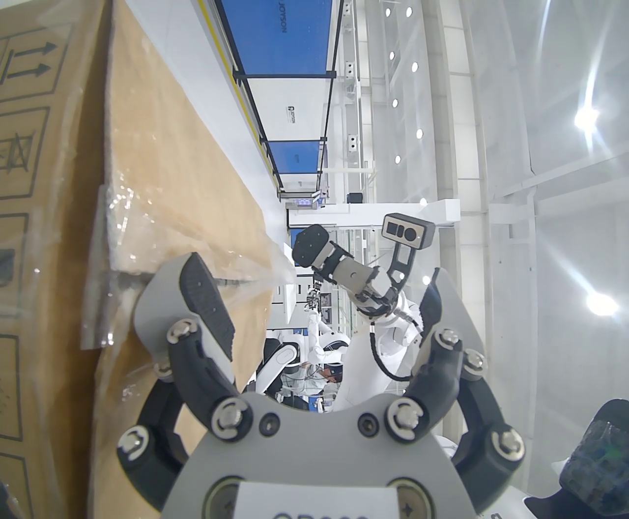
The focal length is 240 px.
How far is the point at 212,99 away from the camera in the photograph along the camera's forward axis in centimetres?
196.7

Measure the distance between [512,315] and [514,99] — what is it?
4.052 meters

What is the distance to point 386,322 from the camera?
14.01 inches

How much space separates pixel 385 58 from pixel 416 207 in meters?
4.348

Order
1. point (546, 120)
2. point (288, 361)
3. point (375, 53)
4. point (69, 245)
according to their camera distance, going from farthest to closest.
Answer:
1. point (375, 53)
2. point (546, 120)
3. point (288, 361)
4. point (69, 245)

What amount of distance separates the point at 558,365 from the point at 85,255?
525.6 centimetres

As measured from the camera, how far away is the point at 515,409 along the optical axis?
13.357ft

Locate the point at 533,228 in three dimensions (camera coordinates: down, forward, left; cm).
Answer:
(-53.7, 385.9, -368.2)

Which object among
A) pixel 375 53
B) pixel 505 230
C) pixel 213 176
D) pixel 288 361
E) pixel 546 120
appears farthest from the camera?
pixel 375 53

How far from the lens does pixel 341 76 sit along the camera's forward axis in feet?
18.910

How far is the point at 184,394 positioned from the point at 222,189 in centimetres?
17.3

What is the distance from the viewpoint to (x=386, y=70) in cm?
631.9

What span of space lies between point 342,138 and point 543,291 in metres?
5.642

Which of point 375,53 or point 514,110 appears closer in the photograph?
point 514,110

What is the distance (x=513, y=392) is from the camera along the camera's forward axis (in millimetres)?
4140

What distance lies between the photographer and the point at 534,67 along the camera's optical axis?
351.7 centimetres

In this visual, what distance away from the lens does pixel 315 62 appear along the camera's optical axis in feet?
7.994

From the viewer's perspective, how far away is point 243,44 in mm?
2170

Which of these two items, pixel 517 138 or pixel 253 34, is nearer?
pixel 253 34

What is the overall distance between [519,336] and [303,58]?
5466 mm

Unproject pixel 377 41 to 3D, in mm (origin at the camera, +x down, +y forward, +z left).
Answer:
(-6113, 6220, -1595)

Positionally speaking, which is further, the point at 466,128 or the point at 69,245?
the point at 466,128

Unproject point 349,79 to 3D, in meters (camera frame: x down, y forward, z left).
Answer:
(-4.626, 5.837, -0.748)
